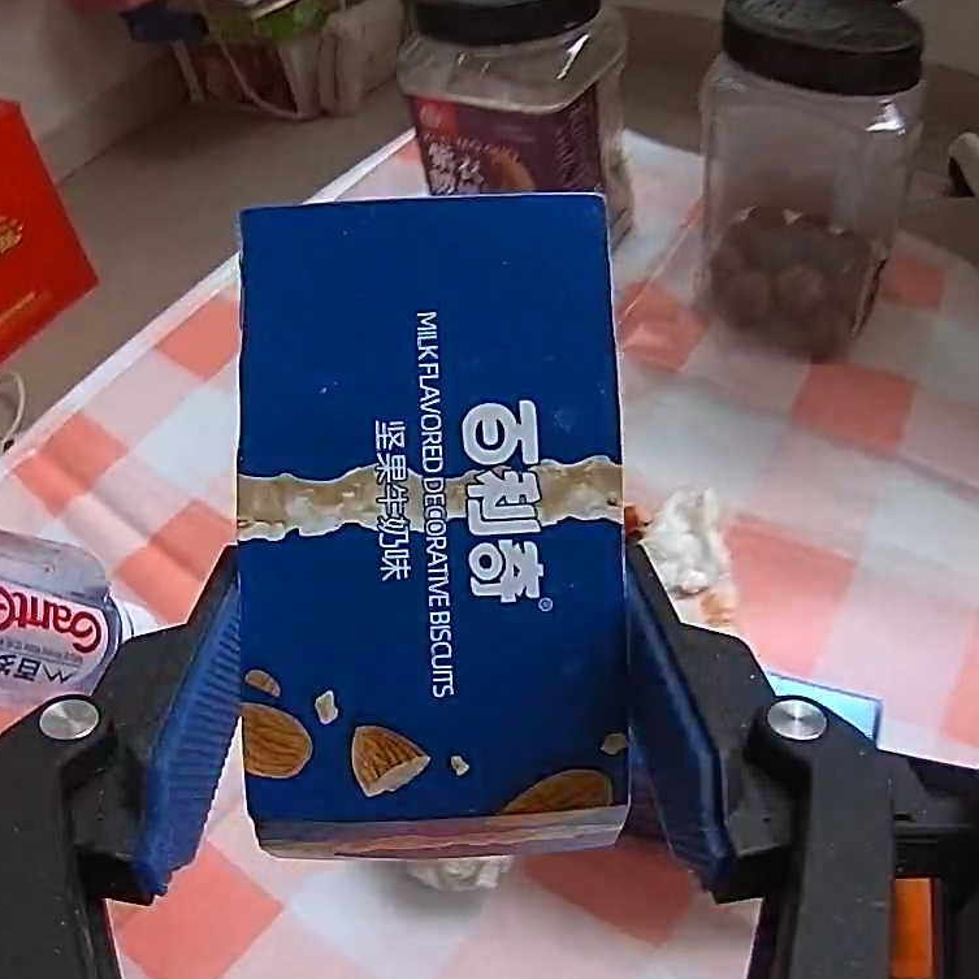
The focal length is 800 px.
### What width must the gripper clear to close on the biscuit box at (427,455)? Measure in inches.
2.1

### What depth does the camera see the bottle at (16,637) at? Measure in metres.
0.165

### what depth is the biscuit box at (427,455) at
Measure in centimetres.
10.9

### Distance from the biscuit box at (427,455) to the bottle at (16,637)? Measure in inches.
5.0

